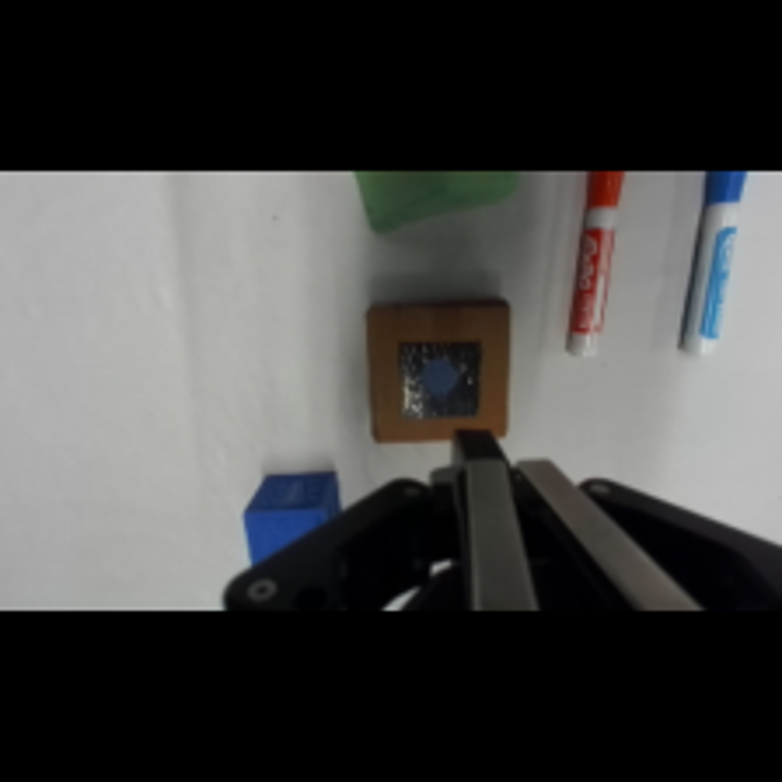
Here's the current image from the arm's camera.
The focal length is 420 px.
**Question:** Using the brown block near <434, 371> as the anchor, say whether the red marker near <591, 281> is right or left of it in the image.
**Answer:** right

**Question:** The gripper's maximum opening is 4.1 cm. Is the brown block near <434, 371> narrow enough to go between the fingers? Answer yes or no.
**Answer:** no

